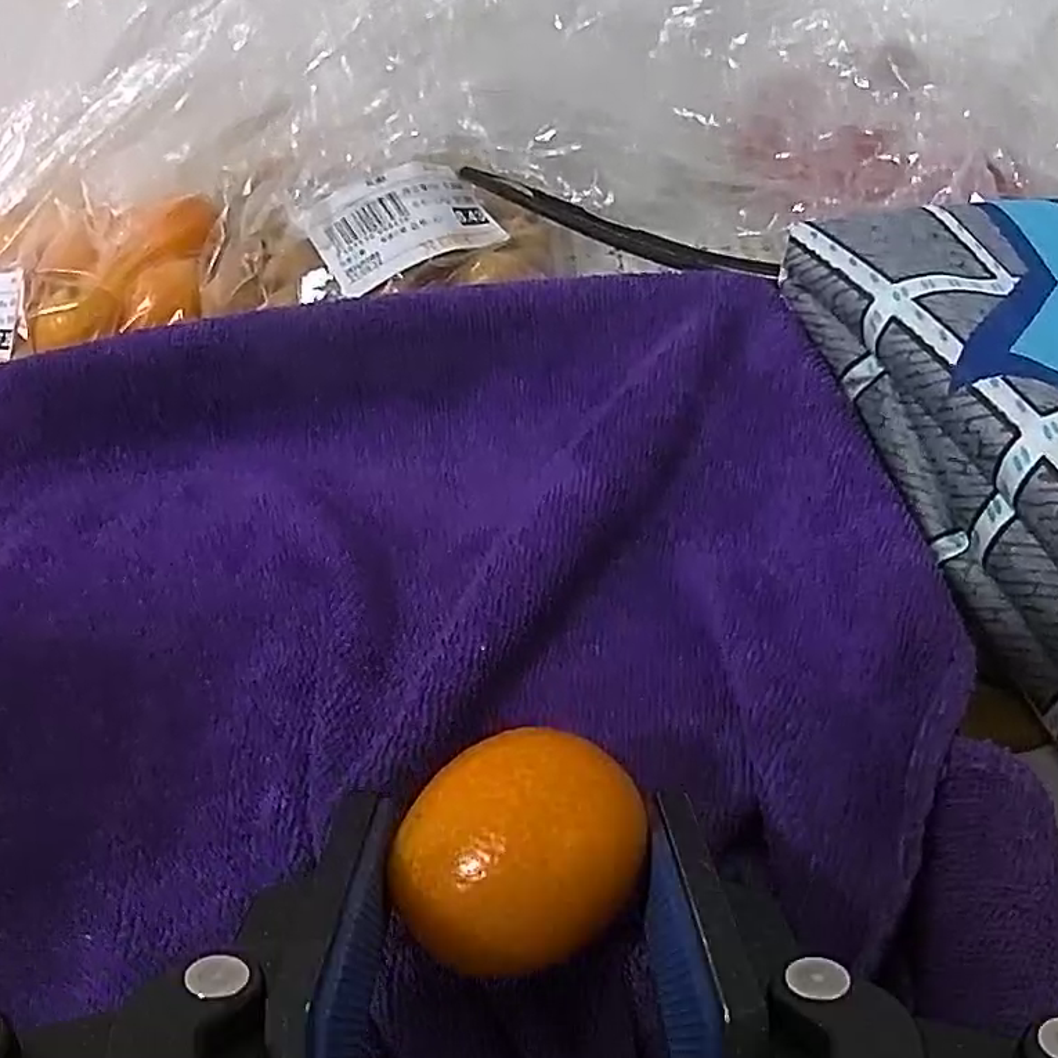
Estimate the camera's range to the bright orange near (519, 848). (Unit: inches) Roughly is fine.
4
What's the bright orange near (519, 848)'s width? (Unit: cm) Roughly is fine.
3
